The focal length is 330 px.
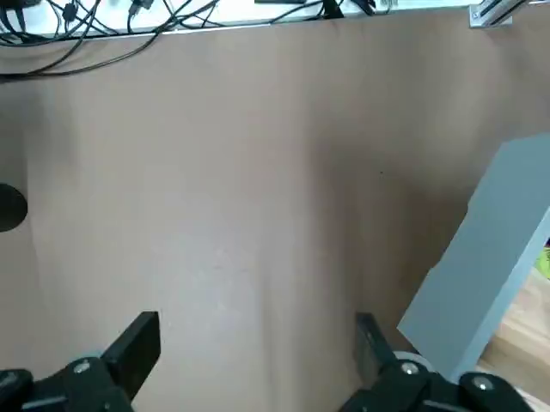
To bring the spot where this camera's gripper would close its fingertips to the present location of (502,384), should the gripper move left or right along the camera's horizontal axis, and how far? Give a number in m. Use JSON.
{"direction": "right", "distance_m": 0.068}

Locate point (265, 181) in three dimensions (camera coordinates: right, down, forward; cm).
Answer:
(-2.2, -5.6, 63.8)

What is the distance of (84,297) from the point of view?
64.0 centimetres

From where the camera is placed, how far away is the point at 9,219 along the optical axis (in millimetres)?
583

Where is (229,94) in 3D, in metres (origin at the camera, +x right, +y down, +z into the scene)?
(-0.090, -0.220, 0.630)

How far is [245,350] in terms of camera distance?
2.133ft

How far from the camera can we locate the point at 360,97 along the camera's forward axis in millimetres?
634

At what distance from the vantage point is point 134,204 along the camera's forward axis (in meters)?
0.635

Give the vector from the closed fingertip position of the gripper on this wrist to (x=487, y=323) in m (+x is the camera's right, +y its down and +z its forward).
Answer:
(0.234, 0.070, 0.198)

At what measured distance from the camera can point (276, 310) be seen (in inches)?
25.52

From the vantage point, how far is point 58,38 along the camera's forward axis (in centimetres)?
62.0

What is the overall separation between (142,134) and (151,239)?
0.663 feet

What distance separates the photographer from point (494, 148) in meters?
0.643

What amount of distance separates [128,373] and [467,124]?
2.328 ft

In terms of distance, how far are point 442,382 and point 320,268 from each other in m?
0.553

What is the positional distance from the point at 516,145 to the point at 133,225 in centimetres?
63.9

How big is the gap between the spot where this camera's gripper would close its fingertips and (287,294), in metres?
0.505

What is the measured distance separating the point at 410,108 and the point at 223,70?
363 millimetres

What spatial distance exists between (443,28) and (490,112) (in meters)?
0.186

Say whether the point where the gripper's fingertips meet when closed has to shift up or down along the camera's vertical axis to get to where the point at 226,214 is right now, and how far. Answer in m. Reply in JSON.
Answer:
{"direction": "up", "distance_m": 0.044}

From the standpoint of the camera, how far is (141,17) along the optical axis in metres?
0.621

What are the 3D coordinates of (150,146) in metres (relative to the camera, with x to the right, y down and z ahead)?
(-0.239, -0.123, 0.631)
